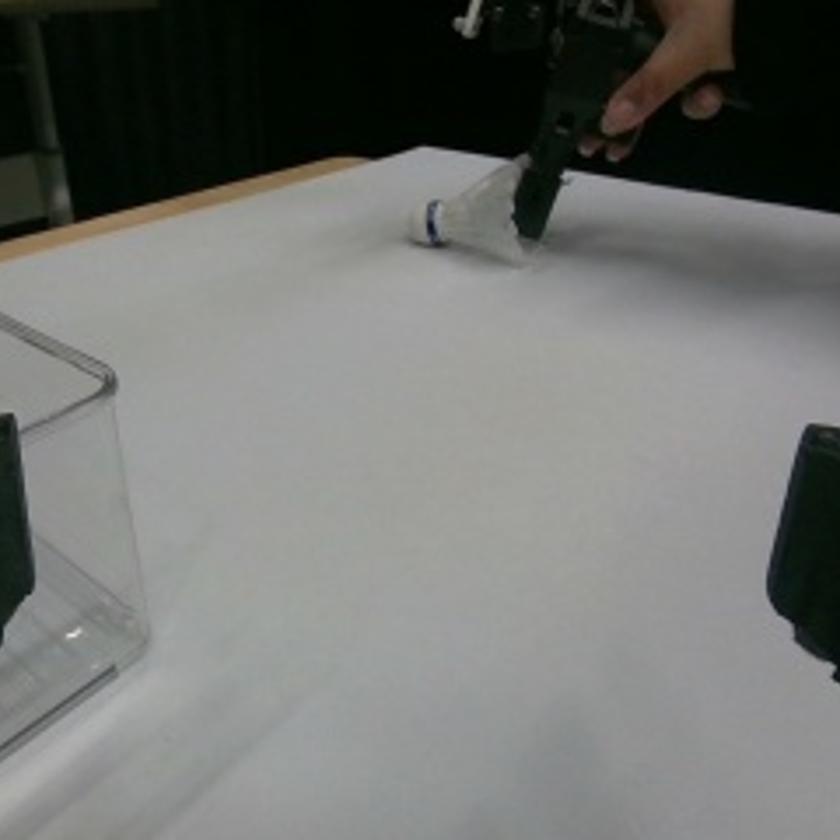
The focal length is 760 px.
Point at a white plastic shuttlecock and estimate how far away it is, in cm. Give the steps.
Location: (470, 218)
Endpoints: (414, 210), (512, 210)
Size in pixels = 512 - 414 = 98 px
Real size ≈ 6.0 cm
Depth = focal length * real size / size in pixels = 760 * 6.0 / 98 = 46.5 cm
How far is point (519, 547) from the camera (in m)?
0.23
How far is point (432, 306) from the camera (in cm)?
40.1
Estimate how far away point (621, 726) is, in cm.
17.9
